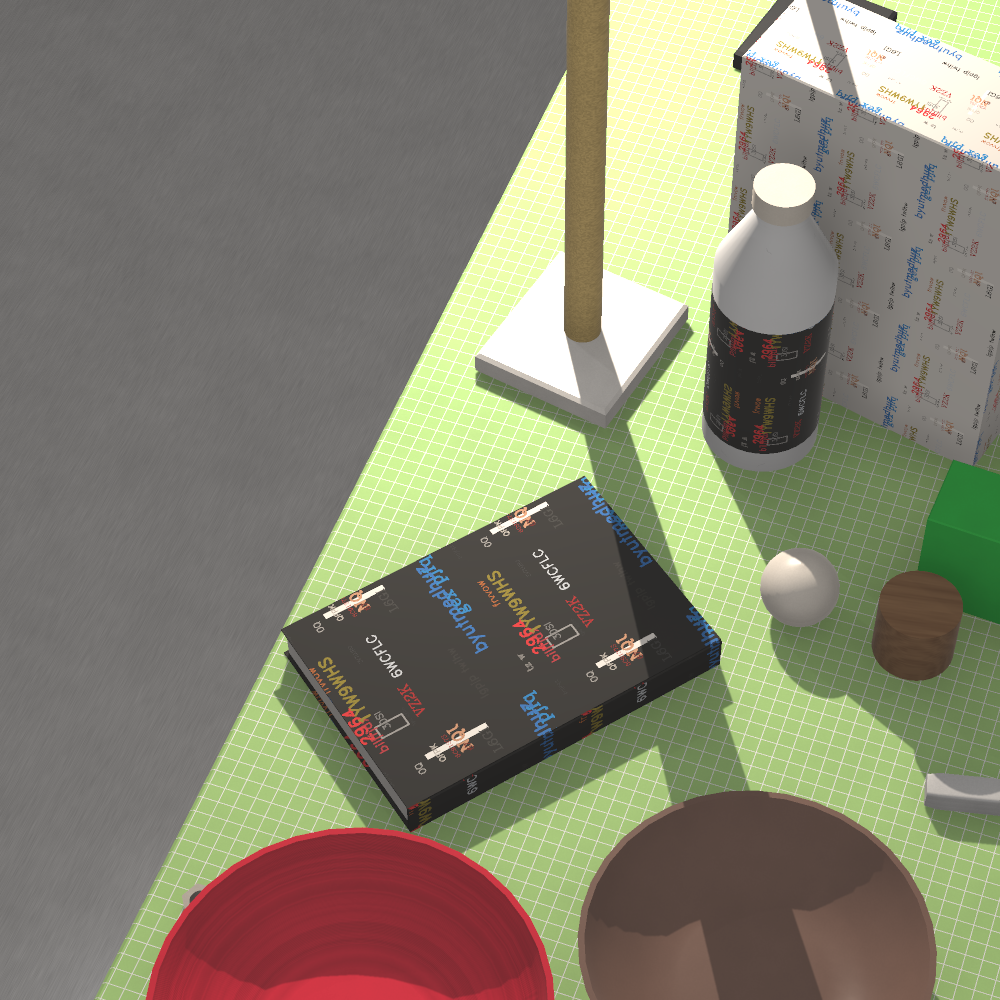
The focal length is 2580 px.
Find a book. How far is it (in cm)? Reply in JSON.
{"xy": [499, 651], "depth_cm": 127.5}
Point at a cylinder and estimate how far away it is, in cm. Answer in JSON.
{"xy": [917, 625], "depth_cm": 126.2}
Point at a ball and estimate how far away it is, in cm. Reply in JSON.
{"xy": [799, 587], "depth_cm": 127.8}
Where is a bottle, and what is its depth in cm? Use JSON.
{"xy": [769, 327], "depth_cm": 128.0}
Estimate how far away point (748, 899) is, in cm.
120.7
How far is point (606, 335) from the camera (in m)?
1.411
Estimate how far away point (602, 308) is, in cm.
142.3
